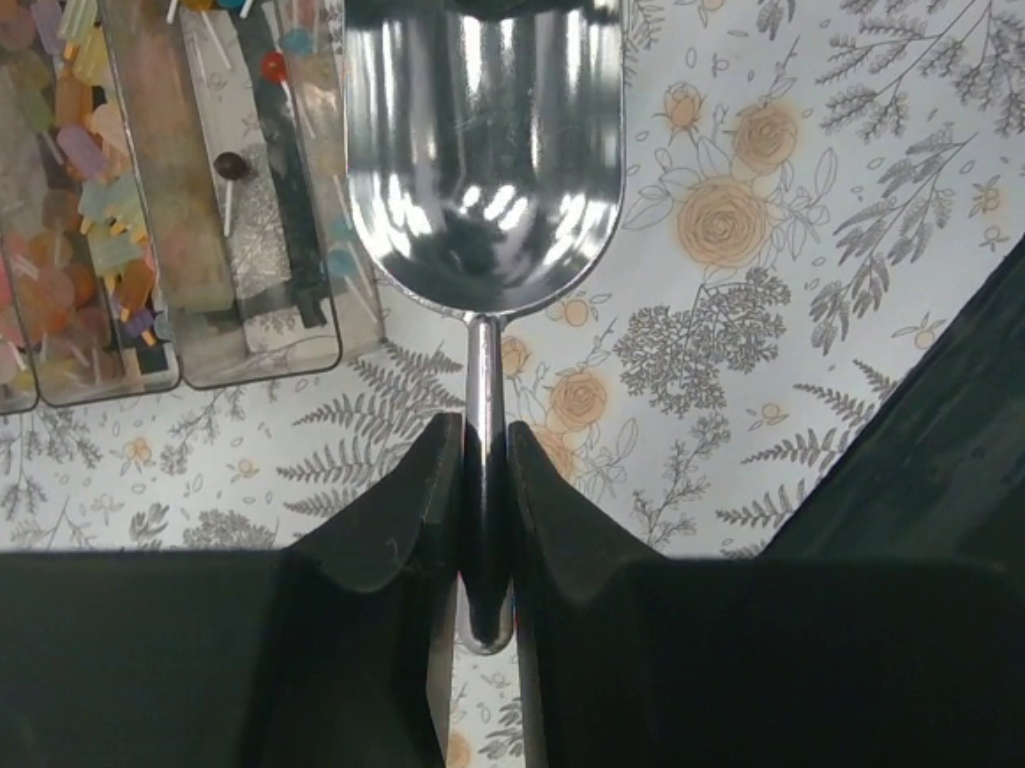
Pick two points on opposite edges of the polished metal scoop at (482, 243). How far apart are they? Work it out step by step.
Actual size ≈ 12.4 cm
Endpoints: (482, 22), (482, 652)
Apparent size = 652 − 22 = 630 px
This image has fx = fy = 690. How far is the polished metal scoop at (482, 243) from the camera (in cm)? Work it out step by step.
Distance = focal length × actual size / apparent size = 690 × 12.4 / 630 = 13.6 cm
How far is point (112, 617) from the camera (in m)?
0.032
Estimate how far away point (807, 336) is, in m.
0.316
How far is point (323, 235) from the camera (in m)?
0.351
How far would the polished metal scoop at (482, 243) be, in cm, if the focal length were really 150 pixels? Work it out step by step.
Distance = focal length × actual size / apparent size = 150 × 12.4 / 630 = 3.0 cm
